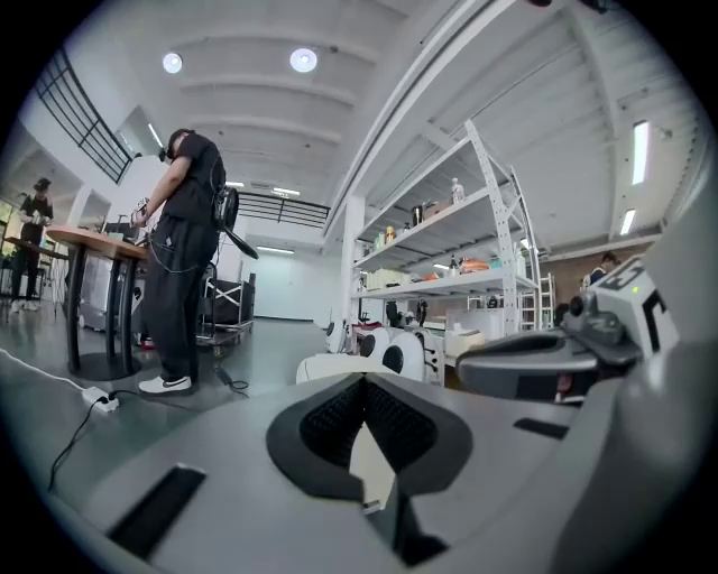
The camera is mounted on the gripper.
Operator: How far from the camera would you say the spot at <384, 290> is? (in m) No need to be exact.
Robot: Approximately 1.50 m.
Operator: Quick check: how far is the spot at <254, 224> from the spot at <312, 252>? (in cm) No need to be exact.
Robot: Roughly 199 cm.
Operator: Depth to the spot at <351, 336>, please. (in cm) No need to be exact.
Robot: 191 cm.
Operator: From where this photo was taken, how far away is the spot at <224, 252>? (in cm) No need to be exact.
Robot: The camera is 243 cm from the spot at <224, 252>.
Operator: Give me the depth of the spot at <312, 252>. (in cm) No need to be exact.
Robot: 539 cm from the camera.
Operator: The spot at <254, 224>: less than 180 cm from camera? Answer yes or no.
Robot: no
